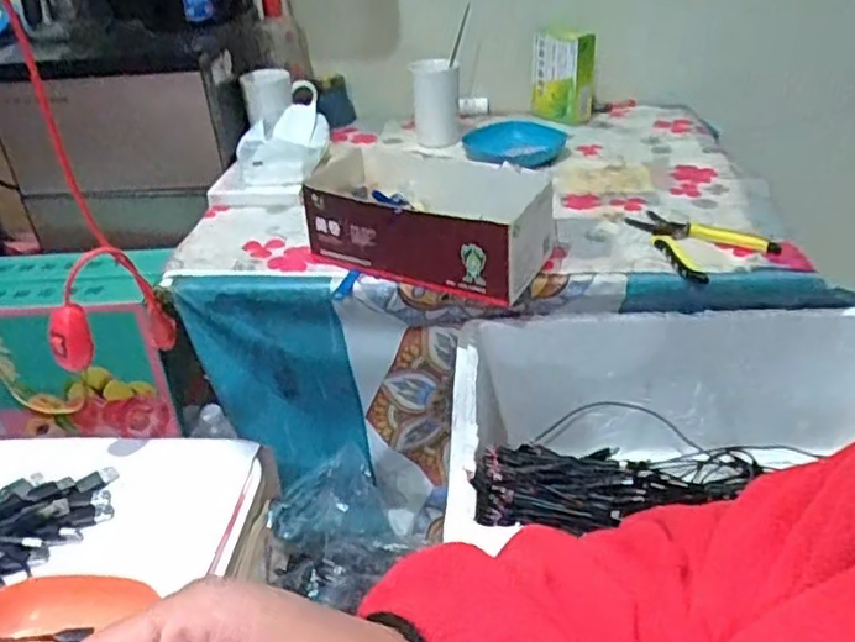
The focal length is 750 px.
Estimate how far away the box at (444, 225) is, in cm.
83.1
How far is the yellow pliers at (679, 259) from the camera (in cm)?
84.6
